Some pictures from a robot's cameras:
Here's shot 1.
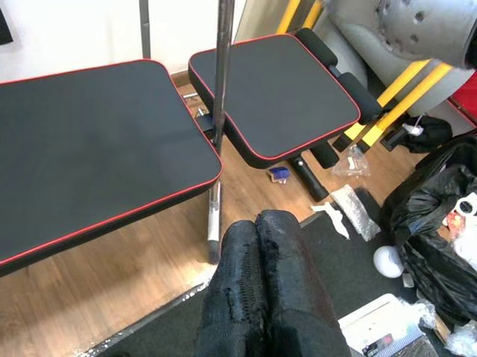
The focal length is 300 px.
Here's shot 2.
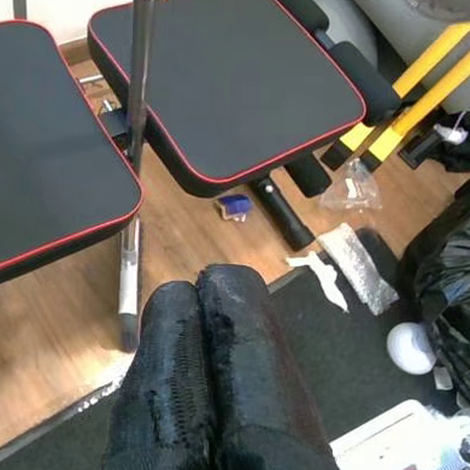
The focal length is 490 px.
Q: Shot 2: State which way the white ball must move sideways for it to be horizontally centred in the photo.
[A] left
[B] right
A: [A]
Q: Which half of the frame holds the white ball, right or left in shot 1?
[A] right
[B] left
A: [A]
